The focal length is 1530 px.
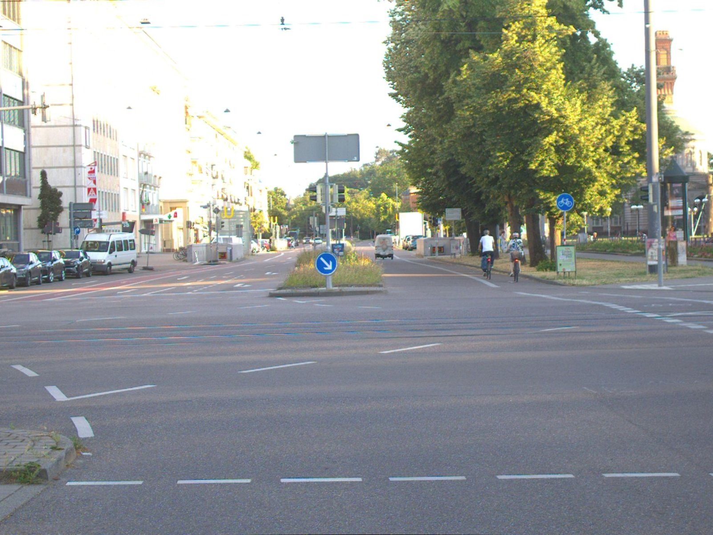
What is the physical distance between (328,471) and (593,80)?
6017 centimetres

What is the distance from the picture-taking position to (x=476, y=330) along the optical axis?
936 inches

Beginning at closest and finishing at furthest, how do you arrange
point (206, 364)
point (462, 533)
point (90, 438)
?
point (462, 533) → point (90, 438) → point (206, 364)

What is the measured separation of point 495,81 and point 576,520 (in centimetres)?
5219

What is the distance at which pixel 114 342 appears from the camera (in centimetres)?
2307

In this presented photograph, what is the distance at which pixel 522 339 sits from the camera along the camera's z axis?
849 inches

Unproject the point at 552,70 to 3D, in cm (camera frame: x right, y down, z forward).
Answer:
(745, -742, 5786)

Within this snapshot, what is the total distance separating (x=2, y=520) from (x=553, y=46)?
5107 cm

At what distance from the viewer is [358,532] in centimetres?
830

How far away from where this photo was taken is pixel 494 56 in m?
61.3

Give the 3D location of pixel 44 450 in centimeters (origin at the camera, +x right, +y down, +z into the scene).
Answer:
(-218, 127, 1066)

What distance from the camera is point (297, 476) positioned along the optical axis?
10.2m

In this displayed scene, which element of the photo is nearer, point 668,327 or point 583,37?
point 668,327

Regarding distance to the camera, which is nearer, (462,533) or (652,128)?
(462,533)

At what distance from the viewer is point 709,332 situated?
21.9 meters

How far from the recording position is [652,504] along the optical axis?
908 centimetres

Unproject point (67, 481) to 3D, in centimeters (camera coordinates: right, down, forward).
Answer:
(-189, 138, 995)

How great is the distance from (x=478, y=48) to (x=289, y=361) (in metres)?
51.5

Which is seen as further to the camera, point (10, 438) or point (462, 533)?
point (10, 438)

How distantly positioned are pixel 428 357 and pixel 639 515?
10.6 meters

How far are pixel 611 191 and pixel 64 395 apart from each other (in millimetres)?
46007

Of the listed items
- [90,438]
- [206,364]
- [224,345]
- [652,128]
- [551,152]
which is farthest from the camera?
[652,128]

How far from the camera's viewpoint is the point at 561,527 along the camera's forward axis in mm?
8424
